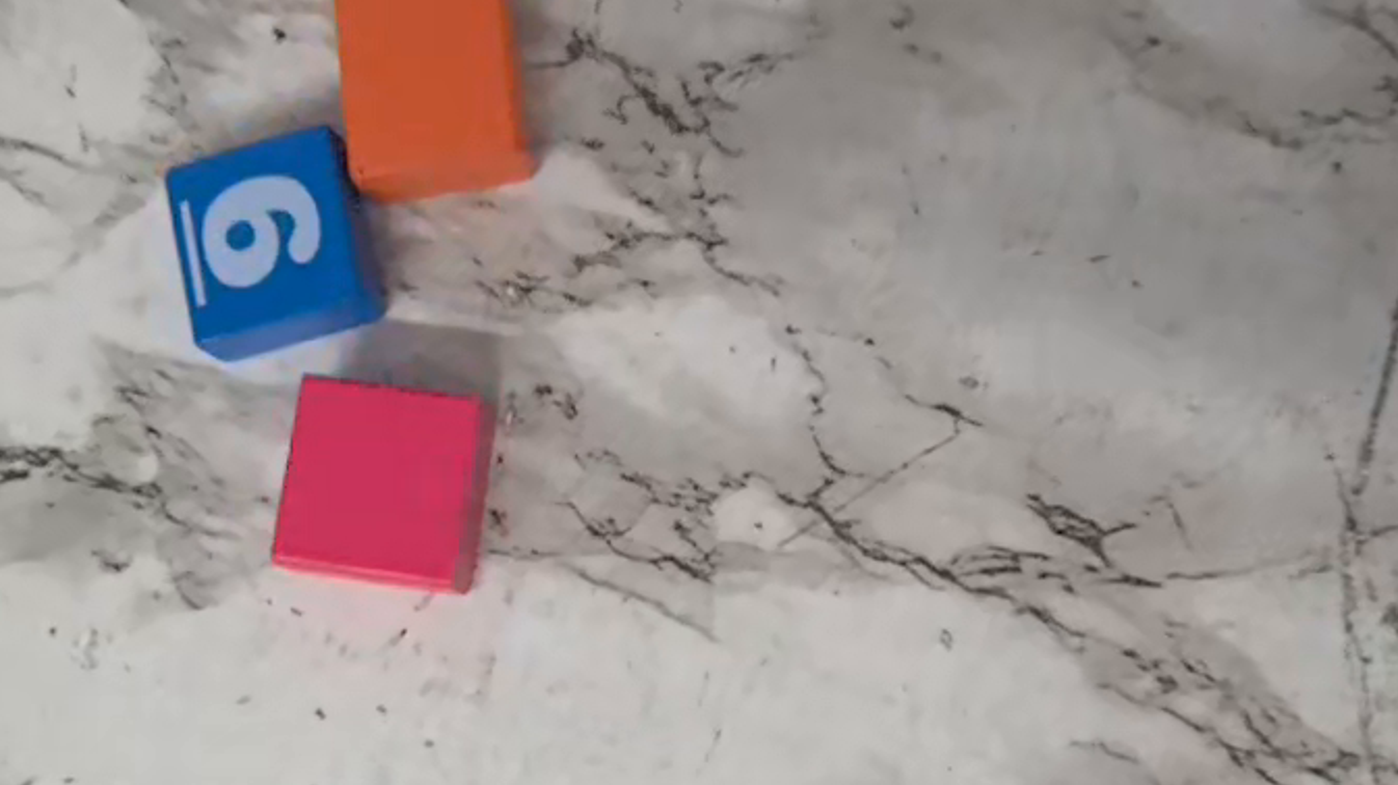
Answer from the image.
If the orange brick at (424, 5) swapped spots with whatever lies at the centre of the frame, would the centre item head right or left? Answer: Left.
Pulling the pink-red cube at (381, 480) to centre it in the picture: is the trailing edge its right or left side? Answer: Left.
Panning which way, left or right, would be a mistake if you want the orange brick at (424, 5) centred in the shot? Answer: Right.
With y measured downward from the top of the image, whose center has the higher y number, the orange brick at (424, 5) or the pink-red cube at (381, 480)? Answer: The pink-red cube.
